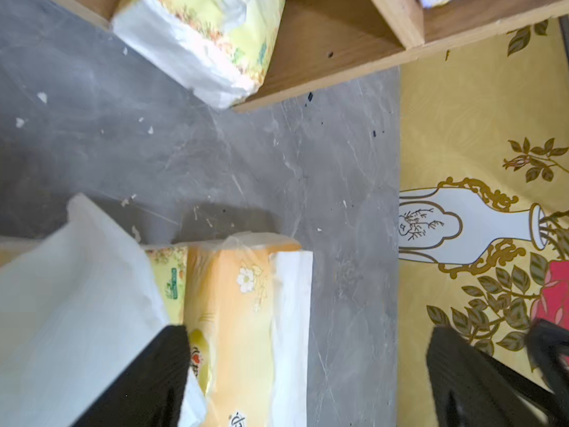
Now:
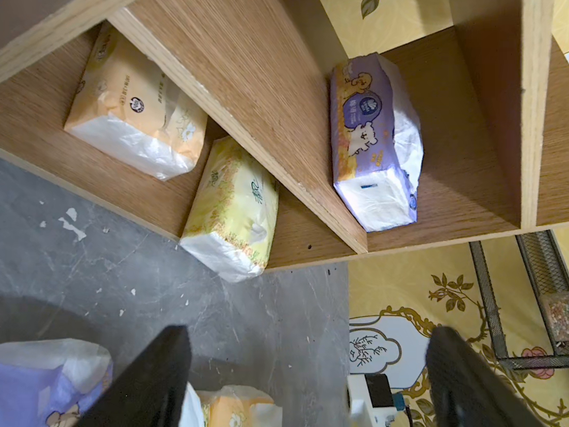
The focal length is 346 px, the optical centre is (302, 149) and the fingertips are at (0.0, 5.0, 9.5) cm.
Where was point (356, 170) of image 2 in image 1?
out of view
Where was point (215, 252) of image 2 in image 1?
[167, 42]
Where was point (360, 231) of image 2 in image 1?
[412, 5]
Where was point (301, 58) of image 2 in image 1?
out of view
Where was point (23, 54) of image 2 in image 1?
out of view
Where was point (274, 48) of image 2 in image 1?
out of view
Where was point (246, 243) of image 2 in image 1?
[219, 31]
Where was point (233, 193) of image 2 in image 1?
out of view
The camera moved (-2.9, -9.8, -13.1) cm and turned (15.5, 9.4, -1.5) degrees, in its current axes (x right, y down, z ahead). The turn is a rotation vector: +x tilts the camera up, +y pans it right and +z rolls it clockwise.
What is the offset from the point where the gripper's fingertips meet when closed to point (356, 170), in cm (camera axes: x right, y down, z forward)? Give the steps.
Match in image 1: out of view, so can't triangulate
Depth ≈ 28.4 cm
Right of the camera = (x - centre x) × depth / focal length = (356 - 302) × 28.4 / 346 = 4.4 cm
Down from the camera = (y - centre y) × depth / focal length = (170 - 149) × 28.4 / 346 = 1.7 cm
From the fingertips = (right, down, depth) - fingertips = (4.4, 1.7, 28.4) - (0.0, 5.0, 9.5) = (4.4, -3.3, 18.9) cm
Would the fingertips close on that exact spot? no
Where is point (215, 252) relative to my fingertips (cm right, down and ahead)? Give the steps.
Match in image 1: (167, 42)
Lens distortion: small, but non-square pixels can throw off triangulation
Depth ≈ 32.9 cm
Right of the camera ≈ -8.3 cm
Down from the camera ≈ 9.1 cm
From the fingertips = (right, down, depth) - fingertips = (-8.3, 9.1, 32.9) - (0.0, 5.0, 9.5) = (-8.3, 4.1, 23.4) cm
Would the fingertips close on that exact spot? no
